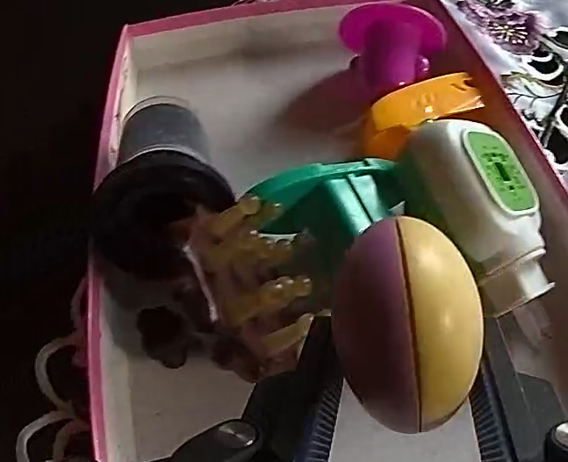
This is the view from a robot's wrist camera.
1. What is the distance between the camera and the surface at x=53, y=116? [cm] Just the number.
29.7
2. Give me the direct distance from the surface at x=554, y=0 to the surface at x=62, y=80. [cm] Just the number.
35.6
3. What's the straight distance from the surface at x=281, y=242 over to the surface at x=53, y=188? [cm] Just the number.
15.0
